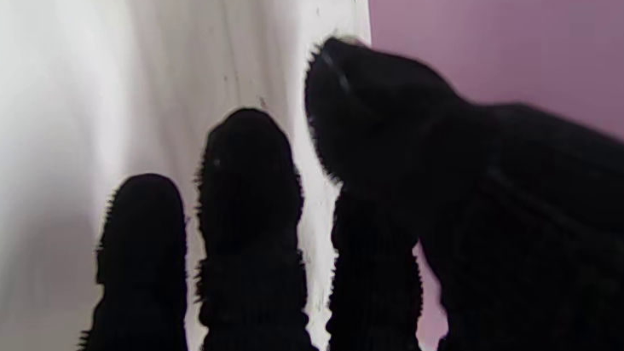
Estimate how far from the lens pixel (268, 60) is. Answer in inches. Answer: about 9.2 in
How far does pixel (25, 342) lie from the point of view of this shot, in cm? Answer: about 12.5 cm
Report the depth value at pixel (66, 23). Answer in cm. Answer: about 13.2 cm
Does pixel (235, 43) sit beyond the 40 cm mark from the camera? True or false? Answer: false
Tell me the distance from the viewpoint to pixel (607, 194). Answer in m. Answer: about 0.049 m
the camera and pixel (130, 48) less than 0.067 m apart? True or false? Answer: false
